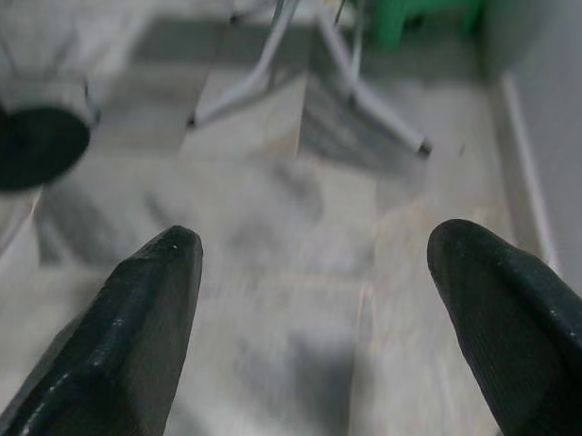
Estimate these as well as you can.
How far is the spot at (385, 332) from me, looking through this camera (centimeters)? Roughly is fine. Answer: Approximately 73 cm.
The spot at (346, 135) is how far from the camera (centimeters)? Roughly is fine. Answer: 96 cm or so.
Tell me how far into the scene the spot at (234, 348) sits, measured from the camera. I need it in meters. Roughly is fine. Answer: Maybe 0.72 m.
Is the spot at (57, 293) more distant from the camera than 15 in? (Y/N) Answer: Y
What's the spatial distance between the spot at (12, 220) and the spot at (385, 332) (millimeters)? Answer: Roughly 858 mm.
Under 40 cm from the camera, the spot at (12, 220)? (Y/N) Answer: N
